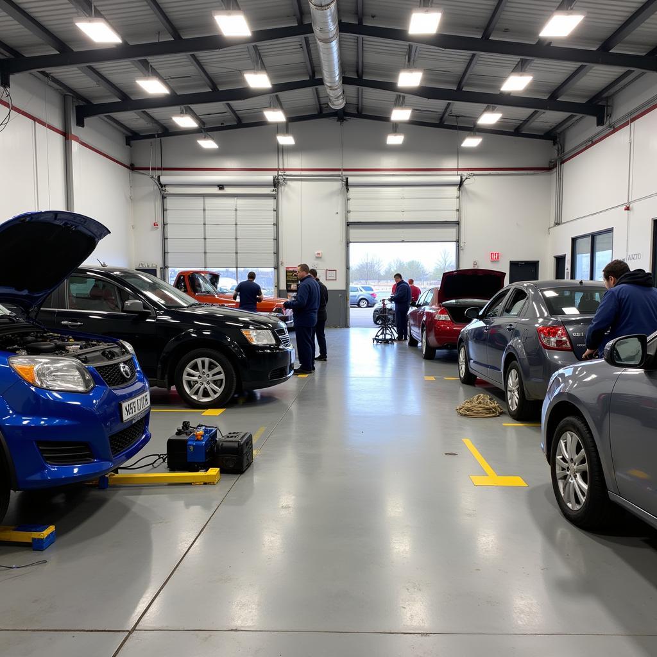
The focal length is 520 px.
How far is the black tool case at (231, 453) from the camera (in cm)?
390.2
